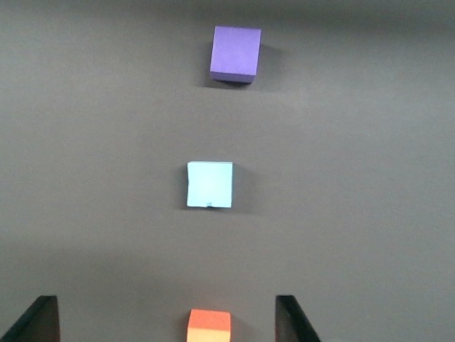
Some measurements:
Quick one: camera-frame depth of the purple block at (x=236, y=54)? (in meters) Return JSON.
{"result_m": 0.493}
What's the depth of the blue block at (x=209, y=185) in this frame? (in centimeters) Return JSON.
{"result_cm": 54.1}
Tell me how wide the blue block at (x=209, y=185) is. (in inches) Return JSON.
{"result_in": 2.7}
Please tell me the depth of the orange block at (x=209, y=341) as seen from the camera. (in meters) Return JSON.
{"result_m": 0.519}
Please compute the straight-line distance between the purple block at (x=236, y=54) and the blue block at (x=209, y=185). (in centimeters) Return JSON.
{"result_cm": 18.5}
